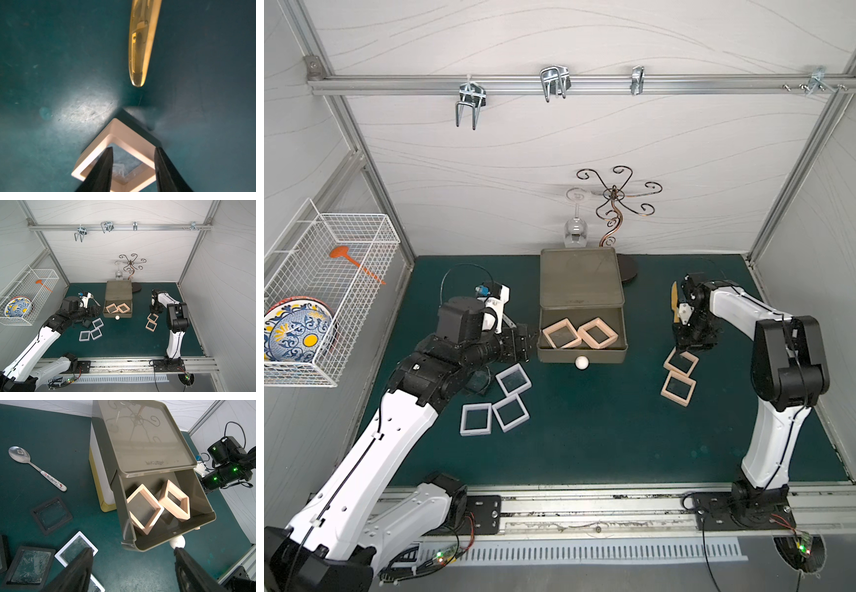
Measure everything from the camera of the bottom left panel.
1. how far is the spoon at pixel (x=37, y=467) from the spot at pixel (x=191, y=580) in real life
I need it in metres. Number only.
0.412
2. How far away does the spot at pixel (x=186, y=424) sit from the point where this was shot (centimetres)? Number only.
70.3
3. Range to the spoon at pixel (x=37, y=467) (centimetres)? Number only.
32.7
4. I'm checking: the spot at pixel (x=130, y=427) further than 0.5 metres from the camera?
no
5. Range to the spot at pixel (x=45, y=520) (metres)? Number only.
0.295
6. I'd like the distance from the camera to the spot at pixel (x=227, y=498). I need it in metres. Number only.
0.623
